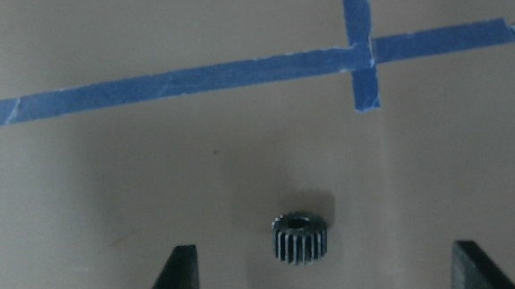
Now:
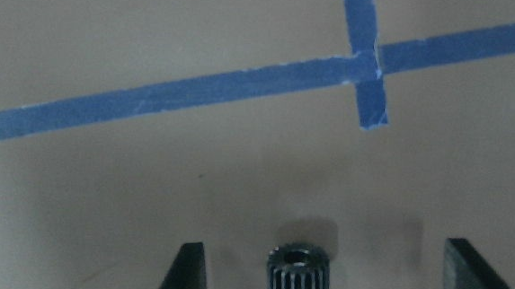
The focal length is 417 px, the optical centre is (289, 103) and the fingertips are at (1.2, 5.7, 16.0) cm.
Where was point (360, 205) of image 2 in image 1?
[355, 180]
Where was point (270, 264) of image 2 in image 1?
[276, 228]
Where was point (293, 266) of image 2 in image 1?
[295, 230]
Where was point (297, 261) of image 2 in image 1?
[299, 227]
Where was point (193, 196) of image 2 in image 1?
[209, 169]
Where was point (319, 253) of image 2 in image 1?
[318, 220]
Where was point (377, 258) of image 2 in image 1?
[369, 227]
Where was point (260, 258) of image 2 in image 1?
[267, 224]
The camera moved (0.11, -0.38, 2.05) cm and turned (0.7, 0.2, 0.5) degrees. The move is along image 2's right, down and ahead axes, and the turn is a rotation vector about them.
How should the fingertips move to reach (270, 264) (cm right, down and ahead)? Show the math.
Match in image 1: (276, 228)
Lens distortion: small
Corrected for the turn = (276, 228) rotated by (-0.7, -0.2, -0.5) degrees = (276, 234)
Shift in y = 234 - 264 = -30 px
Pixels from centre = 234 - 103 = 131 px
Depth = (focal length * move down - pixels from centre * move ahead) / shift = (417 * (-0.38) - 131 * 2.05) / (-30) = (-158.46 - 268.55) / (-30) = -427.01 / (-30) = 14.2 cm
Right of the camera = (x - centre x) * depth / focal length = (270 - 289) * 14.2 / 417 = -0.6 cm
Down from the camera = (y - centre y) * depth / focal length = (264 - 103) * 14.2 / 417 = 5.5 cm
Offset = (right, down, depth) - fingertips = (-0.6, 5.5, 14.2) - (1.2, 5.7, 16.0) = (-1.8, -0.2, -1.8) cm
Is that point where the fingertips would close? yes
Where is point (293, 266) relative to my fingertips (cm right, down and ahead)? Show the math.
Match in image 1: (295, 230)
Lens distortion: small
Corrected for the turn = (295, 230) rotated by (-0.7, -0.2, -0.5) degrees = (295, 236)
Shift in y = 236 - 266 = -30 px
Pixels from centre = 236 - 103 = 133 px
Depth = (focal length * move down - pixels from centre * move ahead) / shift = (417 * (-0.38) - 133 * 2.05) / (-30) = (-158.46 - 272.65) / (-30) = -431.11 / (-30) = 14.4 cm
Right of the camera = (x - centre x) * depth / focal length = (293 - 289) * 14.4 / 417 = 0.1 cm
Down from the camera = (y - centre y) * depth / focal length = (266 - 103) * 14.4 / 417 = 5.6 cm
Offset = (right, down, depth) - fingertips = (0.1, 5.6, 14.4) - (1.2, 5.7, 16.0) = (-1.1, -0.1, -1.6) cm
Is that point where the fingertips would close? yes
